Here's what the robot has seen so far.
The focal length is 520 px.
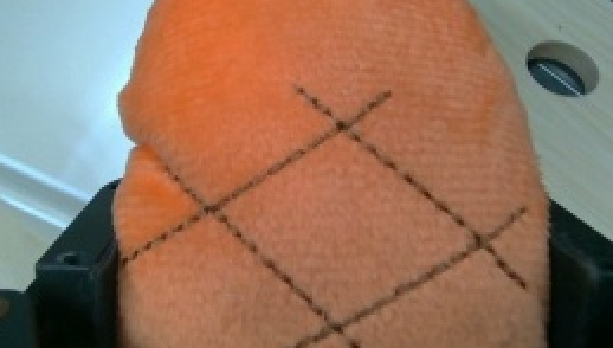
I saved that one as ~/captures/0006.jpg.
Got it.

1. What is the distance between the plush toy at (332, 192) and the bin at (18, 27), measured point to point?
234 mm.
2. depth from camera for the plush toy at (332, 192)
67 mm.
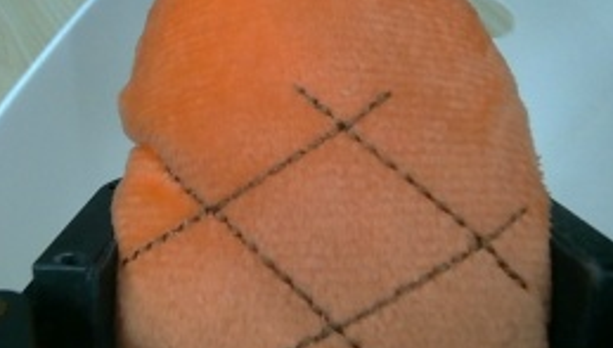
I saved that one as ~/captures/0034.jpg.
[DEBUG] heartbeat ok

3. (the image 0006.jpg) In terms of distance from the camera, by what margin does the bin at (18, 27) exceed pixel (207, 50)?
166 mm.
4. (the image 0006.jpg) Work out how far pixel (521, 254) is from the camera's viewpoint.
71 mm.
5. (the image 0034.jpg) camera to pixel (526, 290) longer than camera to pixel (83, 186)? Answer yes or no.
No.
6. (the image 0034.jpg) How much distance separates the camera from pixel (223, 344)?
66 mm.
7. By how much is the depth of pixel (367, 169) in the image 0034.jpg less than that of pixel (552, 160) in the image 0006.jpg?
271 mm.
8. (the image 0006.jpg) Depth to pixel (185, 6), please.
75 mm.
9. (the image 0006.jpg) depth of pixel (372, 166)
68 mm.
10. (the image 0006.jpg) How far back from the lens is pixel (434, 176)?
69 mm.
